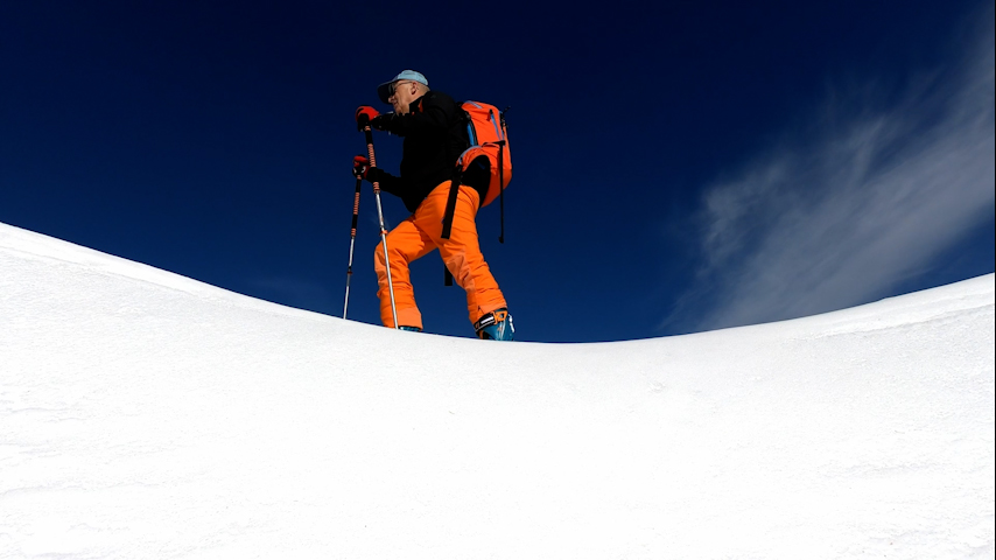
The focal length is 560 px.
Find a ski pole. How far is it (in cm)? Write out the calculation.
Position in the image: (379, 216)
Edge pixels: (365, 118), (395, 328)
Span in the image = √((395 - 365)² + (328 - 118)²) = 212 px
Real span ≈ 139.3 cm
Distance = focal length · real span / span in the image = 560 · 139.3 / 212 = 368.0 cm
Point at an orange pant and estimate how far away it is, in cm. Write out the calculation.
Position in the image: (450, 253)
Edge pixels: (392, 327), (475, 190)
Span in the image = √((475 - 392)² + (327 - 190)²) = 160 px
Real span ≈ 94.7 cm
Distance = focal length · real span / span in the image = 560 · 94.7 / 160 = 331.4 cm
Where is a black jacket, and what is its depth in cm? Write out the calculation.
Position in the image: (425, 146)
Edge pixels: (405, 207), (444, 93)
Span in the image = √((444 - 405)² + (207 - 93)²) = 120 px
Real span ≈ 74.1 cm
Distance = focal length · real span / span in the image = 560 · 74.1 / 120 = 345.8 cm
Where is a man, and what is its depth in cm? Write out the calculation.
Position in the image: (428, 205)
Edge pixels: (402, 72), (479, 336)
Span in the image = √((479 - 402)² + (336 - 72)²) = 275 px
Real span ≈ 167.9 cm
Distance = focal length · real span / span in the image = 560 · 167.9 / 275 = 341.9 cm
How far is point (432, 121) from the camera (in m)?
3.37
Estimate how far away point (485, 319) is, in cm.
310.2
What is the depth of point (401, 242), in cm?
344.5
